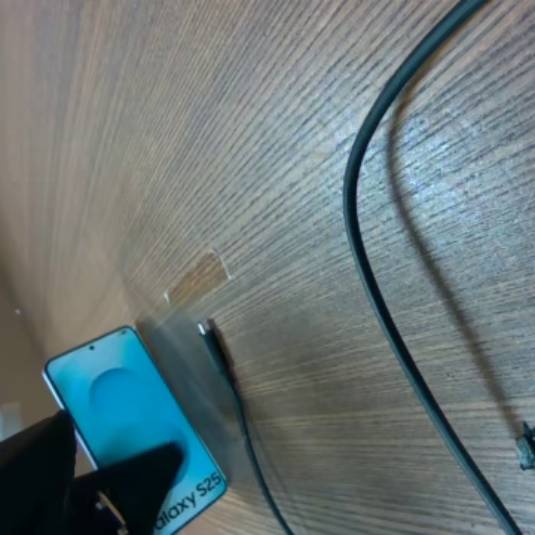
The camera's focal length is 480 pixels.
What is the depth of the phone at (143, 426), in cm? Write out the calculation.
Real span ≈ 6.5 cm
Edges: (91, 458), (177, 406)
Span in the image = √((177 - 91)² + (458 - 406)²) = 100 px
Depth = focal length × real span / span in the image = 480 × 6.5 / 100 = 31.2 cm
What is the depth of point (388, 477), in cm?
19.5
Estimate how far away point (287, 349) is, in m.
0.217
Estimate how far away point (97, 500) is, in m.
0.283
